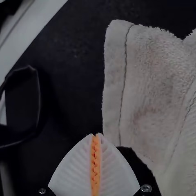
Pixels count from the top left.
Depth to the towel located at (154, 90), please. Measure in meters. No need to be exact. 0.14 meters
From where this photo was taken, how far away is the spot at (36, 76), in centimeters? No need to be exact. 32 centimeters
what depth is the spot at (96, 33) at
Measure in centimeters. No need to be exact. 28 centimeters
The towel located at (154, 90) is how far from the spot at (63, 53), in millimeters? 206 millimeters
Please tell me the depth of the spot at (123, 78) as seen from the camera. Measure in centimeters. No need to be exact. 14 centimeters
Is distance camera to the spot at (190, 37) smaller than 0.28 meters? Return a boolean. true
